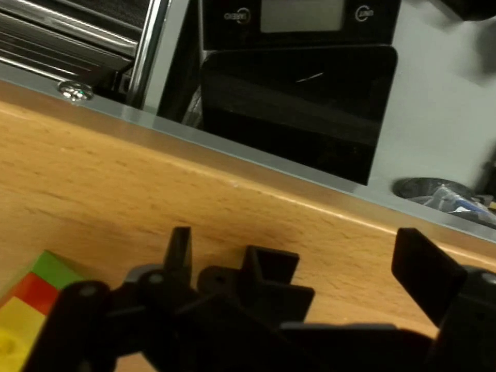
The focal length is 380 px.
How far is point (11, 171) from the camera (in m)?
0.193
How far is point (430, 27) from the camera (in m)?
0.320
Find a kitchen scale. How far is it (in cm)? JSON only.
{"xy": [297, 70], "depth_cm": 28.3}
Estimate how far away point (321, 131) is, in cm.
31.0
